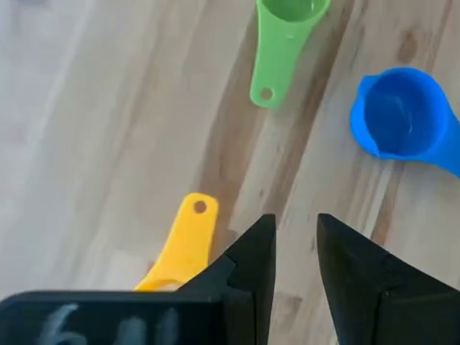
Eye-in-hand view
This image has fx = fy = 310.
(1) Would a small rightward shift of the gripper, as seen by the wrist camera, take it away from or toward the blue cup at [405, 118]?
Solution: toward
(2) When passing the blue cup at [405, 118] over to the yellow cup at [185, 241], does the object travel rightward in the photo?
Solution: no
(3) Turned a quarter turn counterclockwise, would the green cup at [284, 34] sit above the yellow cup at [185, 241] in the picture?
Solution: yes
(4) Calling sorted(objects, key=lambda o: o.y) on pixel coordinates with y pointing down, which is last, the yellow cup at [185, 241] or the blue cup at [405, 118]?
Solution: the yellow cup
